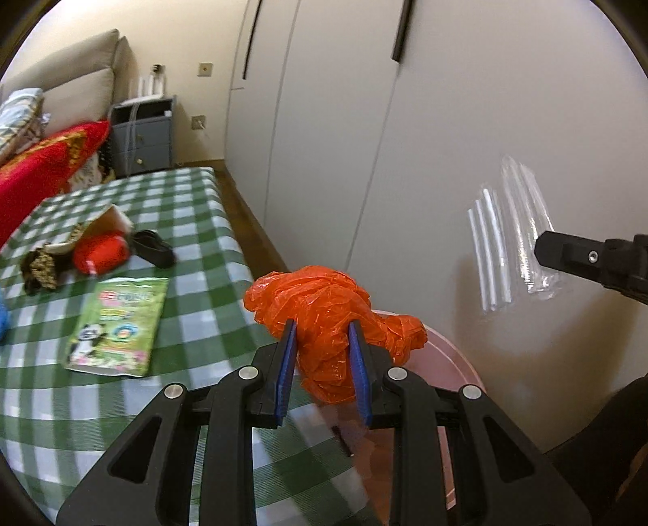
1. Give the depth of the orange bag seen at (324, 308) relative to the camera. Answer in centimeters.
I'd estimate 11.5 cm.
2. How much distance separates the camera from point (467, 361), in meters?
Depth: 0.249 m.
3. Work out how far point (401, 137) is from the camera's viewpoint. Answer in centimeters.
The depth is 28.7 cm.
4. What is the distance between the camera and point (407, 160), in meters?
About 0.289 m from the camera.
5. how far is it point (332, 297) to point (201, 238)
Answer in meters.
0.247 m or so.
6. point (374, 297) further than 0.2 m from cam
yes
